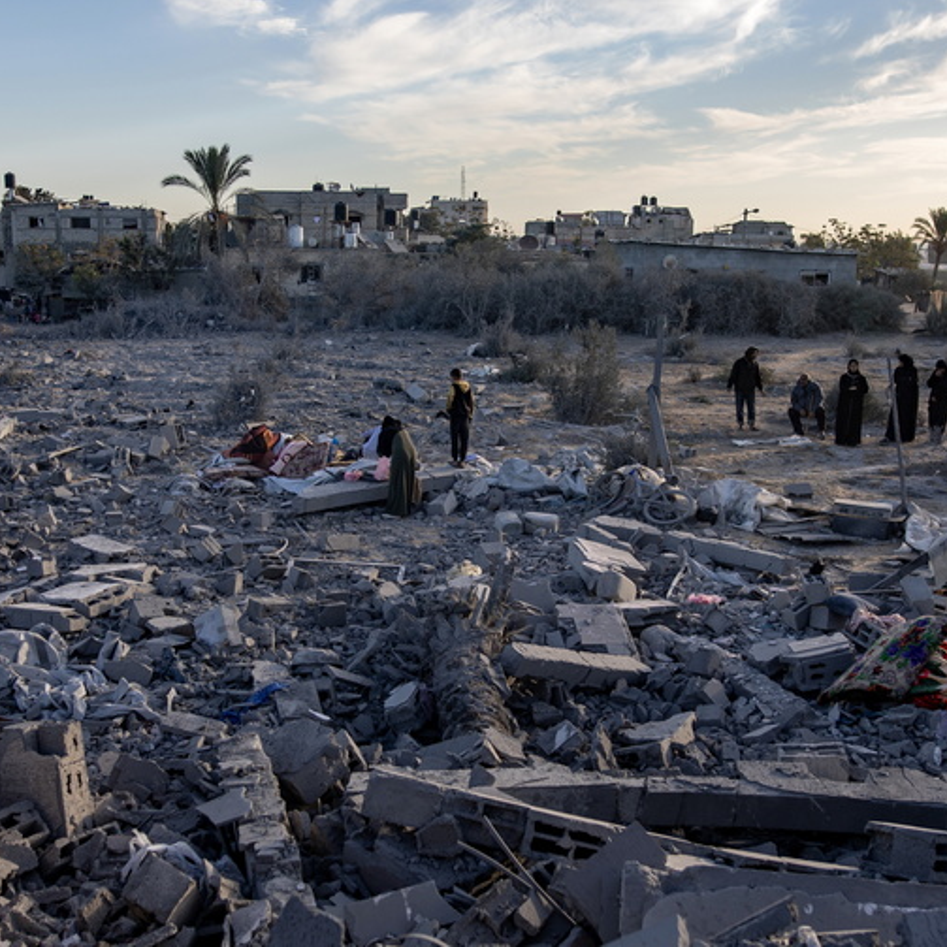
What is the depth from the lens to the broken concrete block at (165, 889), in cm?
358.2
